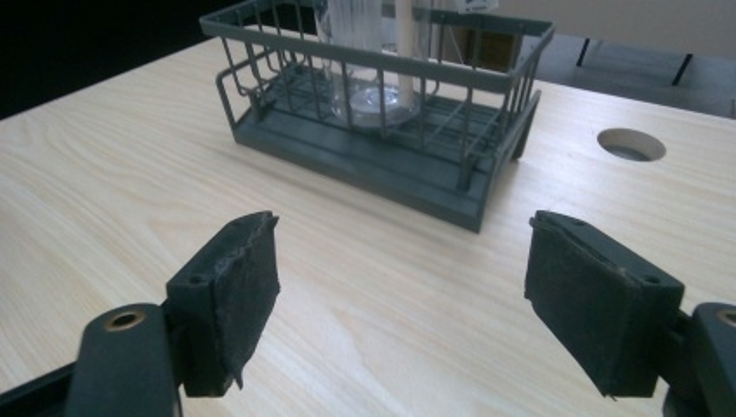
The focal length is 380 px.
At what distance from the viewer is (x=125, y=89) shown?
17.41 inches

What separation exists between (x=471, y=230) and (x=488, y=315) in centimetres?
6.1

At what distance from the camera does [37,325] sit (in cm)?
21.3

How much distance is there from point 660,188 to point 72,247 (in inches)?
16.28

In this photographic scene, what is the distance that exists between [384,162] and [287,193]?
7.7cm

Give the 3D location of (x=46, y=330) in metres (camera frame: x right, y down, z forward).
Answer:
(-0.180, 0.068, 0.211)

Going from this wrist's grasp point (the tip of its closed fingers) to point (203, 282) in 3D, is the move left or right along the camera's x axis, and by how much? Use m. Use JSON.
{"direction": "left", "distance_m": 0.037}

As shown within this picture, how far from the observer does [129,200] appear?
290 millimetres

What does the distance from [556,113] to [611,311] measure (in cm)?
32.6

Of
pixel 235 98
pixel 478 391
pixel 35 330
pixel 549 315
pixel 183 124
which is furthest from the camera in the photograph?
pixel 235 98

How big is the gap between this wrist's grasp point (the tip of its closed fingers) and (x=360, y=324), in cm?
10.5

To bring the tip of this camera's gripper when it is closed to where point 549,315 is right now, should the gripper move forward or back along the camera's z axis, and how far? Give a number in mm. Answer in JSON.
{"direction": "back", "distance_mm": 21}

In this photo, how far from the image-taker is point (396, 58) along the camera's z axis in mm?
202

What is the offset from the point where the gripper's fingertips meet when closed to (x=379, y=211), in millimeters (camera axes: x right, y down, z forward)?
(0, -7, 152)

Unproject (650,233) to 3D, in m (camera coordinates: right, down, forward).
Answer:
(0.177, 0.015, 0.233)

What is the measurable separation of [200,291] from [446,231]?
20.0 cm

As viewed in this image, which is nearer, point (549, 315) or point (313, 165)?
point (549, 315)

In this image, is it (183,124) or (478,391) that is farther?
(183,124)

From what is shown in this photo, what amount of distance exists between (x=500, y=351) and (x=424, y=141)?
149mm

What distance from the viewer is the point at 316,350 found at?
0.633 ft

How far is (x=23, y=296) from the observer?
22.9 cm

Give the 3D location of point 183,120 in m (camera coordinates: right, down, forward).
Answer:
(-0.185, -0.090, 0.378)

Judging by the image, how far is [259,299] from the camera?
8.7 cm

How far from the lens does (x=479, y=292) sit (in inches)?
8.32

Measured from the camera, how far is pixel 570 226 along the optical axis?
0.286 feet

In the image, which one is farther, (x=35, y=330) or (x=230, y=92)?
(x=230, y=92)

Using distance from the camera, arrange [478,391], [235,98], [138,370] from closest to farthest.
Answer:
[138,370]
[478,391]
[235,98]
